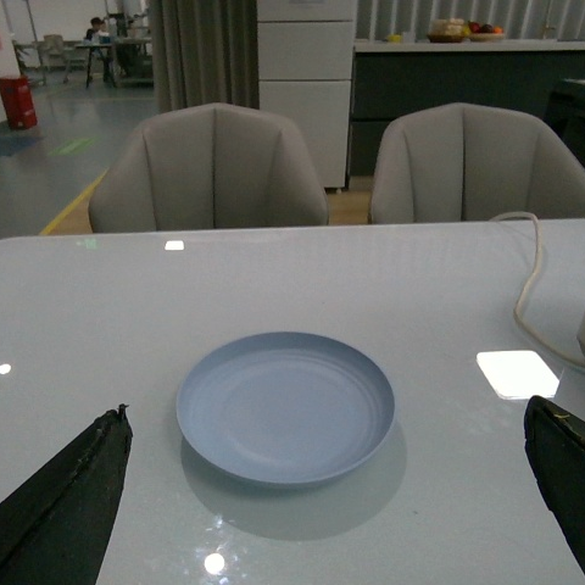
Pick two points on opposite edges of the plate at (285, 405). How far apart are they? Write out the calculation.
Physical size ≈ 19.4 cm
Edge pixels: (177, 409), (394, 409)
Size in pixels = 394 - 177 = 217 px
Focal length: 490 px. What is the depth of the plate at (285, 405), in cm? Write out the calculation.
Distance from the camera = focal length * physical size / size in pixels = 490 * 19.4 / 217 = 43.8 cm
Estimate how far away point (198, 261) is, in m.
0.759
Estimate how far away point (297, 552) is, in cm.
34.5
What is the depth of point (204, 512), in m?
0.372
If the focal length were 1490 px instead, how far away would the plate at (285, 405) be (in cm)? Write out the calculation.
Distance from the camera = focal length * physical size / size in pixels = 1490 * 19.4 / 217 = 133.2 cm
